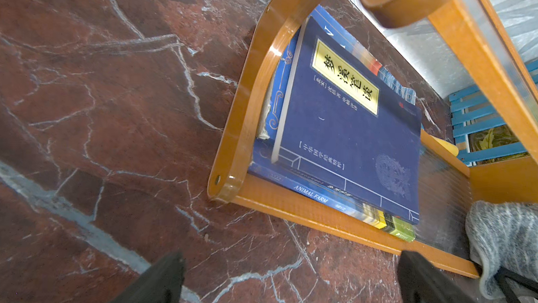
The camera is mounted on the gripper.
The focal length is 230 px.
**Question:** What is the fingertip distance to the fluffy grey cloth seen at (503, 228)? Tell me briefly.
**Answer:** 426 mm, roughly.

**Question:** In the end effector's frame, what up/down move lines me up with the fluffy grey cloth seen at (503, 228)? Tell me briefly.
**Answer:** It's 191 mm down.

